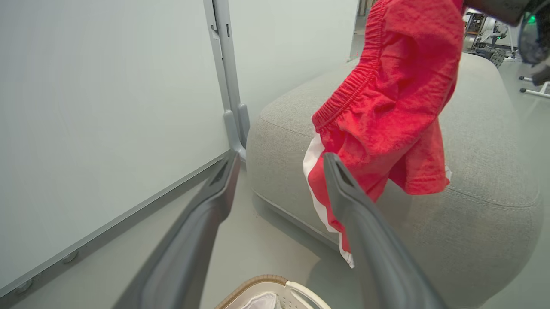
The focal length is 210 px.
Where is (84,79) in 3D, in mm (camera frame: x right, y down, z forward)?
(-389, -139, 412)

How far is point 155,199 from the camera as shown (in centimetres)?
63.4

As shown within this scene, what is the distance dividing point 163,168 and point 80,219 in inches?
8.86

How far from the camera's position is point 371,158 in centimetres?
16.1

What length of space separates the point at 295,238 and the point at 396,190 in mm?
340

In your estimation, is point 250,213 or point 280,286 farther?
point 250,213

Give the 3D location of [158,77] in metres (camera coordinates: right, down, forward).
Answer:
(-0.292, -0.177, 0.524)

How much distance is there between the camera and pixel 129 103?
1.613 feet

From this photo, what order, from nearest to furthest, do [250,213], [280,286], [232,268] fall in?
1. [280,286]
2. [232,268]
3. [250,213]

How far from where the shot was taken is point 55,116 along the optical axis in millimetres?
394

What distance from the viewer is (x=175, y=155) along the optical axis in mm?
634

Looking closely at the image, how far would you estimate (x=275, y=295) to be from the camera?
14.45 inches

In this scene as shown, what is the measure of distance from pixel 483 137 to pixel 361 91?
1.089 feet

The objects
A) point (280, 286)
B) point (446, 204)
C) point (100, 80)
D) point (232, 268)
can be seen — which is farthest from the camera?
point (232, 268)

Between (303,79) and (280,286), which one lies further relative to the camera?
(303,79)

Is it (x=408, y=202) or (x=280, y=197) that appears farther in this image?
(x=280, y=197)

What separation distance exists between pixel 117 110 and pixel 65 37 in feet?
0.546

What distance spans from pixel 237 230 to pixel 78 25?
0.586 meters

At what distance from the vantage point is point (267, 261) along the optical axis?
52.5 cm

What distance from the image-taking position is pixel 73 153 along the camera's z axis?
0.437 meters

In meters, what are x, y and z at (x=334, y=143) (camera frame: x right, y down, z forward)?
(0.055, -0.004, 0.193)

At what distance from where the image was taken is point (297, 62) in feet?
3.126

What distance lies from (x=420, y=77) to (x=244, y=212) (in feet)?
1.954
